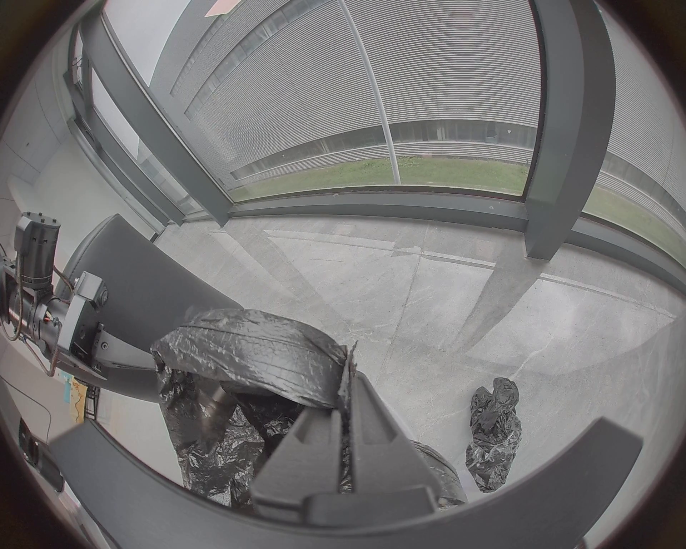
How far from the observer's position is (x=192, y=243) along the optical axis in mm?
1146

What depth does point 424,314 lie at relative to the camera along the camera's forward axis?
0.354 m

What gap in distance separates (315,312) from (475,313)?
358mm

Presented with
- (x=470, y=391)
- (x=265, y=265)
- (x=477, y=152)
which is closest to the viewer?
(x=470, y=391)

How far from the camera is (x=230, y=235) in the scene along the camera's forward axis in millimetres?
901

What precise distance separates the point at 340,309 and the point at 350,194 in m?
0.391

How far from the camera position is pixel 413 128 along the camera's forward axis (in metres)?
0.355

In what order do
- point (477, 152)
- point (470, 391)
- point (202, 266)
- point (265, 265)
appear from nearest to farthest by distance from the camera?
point (470, 391), point (477, 152), point (265, 265), point (202, 266)

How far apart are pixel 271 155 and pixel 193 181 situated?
640mm

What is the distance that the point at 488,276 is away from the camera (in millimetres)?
339

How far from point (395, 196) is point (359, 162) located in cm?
15.0

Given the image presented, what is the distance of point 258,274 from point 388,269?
44.6cm

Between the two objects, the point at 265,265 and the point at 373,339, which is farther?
the point at 265,265

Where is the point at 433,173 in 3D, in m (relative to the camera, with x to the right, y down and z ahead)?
(0.247, -0.278, 0.439)

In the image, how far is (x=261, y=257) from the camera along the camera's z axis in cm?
66.6

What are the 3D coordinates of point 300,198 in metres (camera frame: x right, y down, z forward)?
(-0.175, -0.312, 0.715)

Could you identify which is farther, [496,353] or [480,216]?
[480,216]

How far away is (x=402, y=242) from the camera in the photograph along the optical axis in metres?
0.473

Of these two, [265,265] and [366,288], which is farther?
[265,265]

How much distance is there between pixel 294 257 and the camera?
0.593 metres

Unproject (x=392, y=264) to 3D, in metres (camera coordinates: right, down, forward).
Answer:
(0.122, -0.026, 0.447)

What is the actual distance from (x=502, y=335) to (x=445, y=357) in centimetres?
12.0

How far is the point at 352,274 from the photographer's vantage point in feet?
1.557
